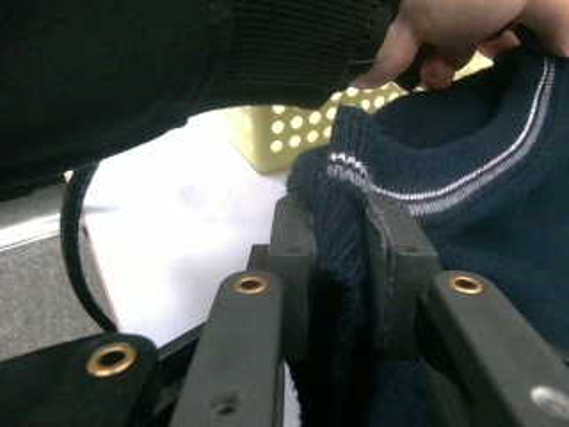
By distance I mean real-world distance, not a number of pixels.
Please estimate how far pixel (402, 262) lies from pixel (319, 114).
approximately 21.3 centimeters
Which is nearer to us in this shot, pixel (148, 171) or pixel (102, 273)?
pixel (102, 273)
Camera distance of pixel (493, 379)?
approximately 4.9 centimeters
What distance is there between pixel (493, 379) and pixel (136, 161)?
approximately 28.5 centimeters
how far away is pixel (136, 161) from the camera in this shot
approximately 29.1 centimeters
